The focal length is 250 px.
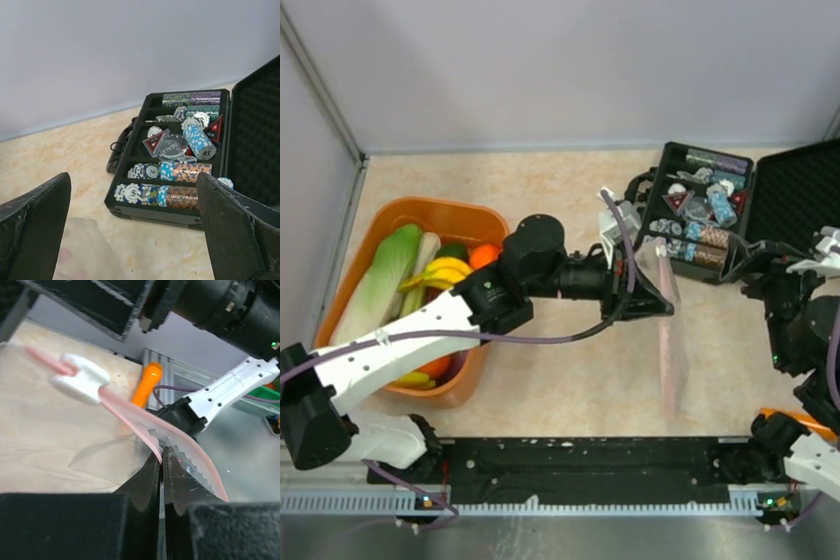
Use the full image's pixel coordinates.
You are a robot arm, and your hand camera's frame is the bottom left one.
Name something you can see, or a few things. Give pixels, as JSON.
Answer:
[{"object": "zipper", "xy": [140, 430]}, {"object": "white slider", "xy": [78, 380]}]

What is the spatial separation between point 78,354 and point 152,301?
458 millimetres

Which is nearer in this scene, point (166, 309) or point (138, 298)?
point (138, 298)

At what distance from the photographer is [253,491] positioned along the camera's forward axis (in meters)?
0.589

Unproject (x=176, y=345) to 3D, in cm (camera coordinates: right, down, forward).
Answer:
(10.5, -20.9, 70.0)

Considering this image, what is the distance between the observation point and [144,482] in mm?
92

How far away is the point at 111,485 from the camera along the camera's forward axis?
41.4cm

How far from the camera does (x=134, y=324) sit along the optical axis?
660 millimetres

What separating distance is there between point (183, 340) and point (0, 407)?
1.563 feet

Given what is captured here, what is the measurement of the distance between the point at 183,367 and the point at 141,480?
0.682 meters

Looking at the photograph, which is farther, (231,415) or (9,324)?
(231,415)

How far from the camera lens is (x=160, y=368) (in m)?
0.623

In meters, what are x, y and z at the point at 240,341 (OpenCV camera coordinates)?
(0.087, -0.069, 0.210)

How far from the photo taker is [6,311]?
41.4 cm

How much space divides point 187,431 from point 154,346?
1.232 ft

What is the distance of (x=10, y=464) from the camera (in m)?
0.394

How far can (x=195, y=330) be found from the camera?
2.156 ft

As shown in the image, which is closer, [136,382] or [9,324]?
[9,324]
